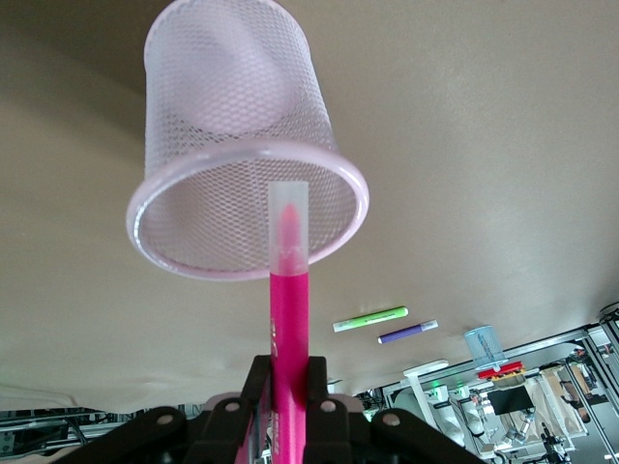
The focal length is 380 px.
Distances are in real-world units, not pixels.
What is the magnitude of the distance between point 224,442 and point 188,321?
0.417m

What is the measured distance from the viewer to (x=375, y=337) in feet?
2.682

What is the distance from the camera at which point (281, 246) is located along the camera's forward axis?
0.136 m

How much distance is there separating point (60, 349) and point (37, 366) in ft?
0.249

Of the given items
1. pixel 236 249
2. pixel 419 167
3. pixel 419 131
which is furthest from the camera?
pixel 419 167

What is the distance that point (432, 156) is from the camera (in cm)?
29.1

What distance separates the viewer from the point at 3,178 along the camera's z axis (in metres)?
0.219

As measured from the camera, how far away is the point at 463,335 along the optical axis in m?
1.047

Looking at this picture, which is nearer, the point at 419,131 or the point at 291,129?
the point at 291,129

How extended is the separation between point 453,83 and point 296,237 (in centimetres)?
16.4

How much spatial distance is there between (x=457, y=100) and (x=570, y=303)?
3.289 feet

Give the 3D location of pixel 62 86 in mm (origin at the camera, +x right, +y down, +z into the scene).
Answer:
(-120, -72, 178)

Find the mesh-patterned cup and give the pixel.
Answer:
(243, 156)

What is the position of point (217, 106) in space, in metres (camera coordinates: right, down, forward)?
(-0.030, -0.040, 0.116)

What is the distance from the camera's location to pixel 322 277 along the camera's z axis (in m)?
0.456

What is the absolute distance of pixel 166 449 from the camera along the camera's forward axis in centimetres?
10.5

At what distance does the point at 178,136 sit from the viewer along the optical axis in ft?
0.371

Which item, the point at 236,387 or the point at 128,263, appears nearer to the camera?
the point at 128,263
